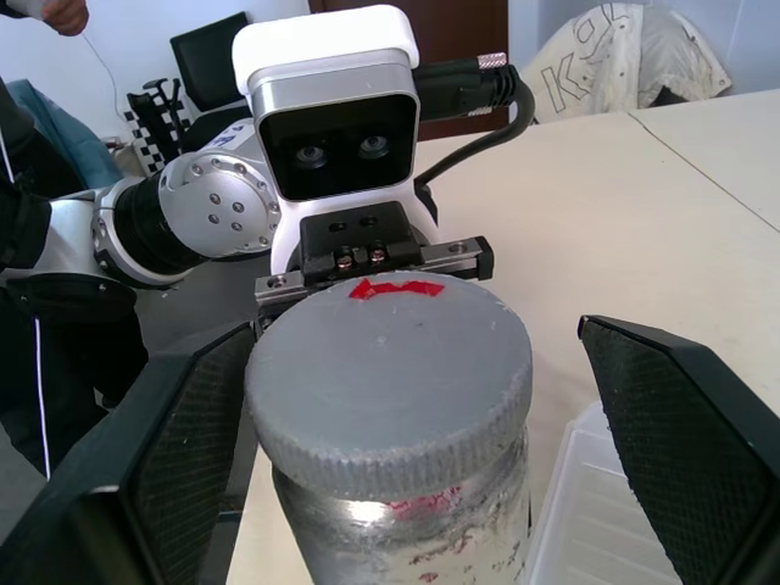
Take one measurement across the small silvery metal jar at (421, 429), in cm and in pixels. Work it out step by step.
Real span ≈ 4.2 cm
Endpoints: (257, 429), (524, 429)
Span in pixels = 524 - 257 = 267 px
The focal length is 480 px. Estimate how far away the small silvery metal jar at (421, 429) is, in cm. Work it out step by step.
Distance from the camera = focal length · real span / span in pixels = 480 · 4.2 / 267 = 7.6 cm
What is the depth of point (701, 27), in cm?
103.7
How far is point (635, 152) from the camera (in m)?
0.53
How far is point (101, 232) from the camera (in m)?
0.27
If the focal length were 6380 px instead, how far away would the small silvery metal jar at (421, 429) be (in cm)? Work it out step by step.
Distance from the camera = focal length · real span / span in pixels = 6380 · 4.2 / 267 = 100.4 cm
